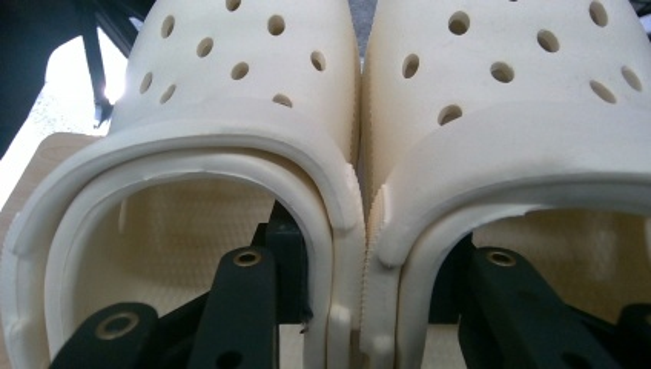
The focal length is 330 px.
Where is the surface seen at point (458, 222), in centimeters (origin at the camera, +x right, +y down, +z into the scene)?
(2.6, 0.7, 6.5)

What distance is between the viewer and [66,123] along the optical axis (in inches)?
49.96

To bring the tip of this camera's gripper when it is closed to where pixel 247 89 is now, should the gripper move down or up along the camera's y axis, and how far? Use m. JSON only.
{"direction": "up", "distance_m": 0.032}

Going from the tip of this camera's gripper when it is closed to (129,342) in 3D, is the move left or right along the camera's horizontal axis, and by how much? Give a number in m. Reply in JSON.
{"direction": "left", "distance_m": 0.040}

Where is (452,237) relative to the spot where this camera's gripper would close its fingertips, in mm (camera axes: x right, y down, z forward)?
(16, 2, -47)

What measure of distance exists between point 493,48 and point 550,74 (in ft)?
0.050

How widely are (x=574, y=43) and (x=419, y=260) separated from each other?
0.234 feet

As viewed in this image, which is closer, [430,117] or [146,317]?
[146,317]

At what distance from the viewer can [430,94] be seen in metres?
0.087

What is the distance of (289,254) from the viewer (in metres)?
0.074

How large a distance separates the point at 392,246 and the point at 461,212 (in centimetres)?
1.5

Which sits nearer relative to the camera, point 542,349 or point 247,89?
point 542,349

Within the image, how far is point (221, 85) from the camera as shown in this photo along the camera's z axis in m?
0.085

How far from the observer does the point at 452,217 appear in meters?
0.065

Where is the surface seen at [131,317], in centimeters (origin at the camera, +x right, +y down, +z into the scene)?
(-3.4, 2.3, 5.7)

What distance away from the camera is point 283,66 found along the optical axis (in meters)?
0.089

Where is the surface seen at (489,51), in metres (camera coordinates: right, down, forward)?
(0.044, -0.035, 0.088)

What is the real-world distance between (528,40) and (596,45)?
17mm

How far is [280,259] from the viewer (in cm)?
7.5

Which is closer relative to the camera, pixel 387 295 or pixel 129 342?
pixel 129 342

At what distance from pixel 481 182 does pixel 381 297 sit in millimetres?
32

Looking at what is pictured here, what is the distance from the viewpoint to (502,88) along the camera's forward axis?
0.082 metres

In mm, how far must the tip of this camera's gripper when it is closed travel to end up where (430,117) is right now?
42

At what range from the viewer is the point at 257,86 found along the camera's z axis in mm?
85
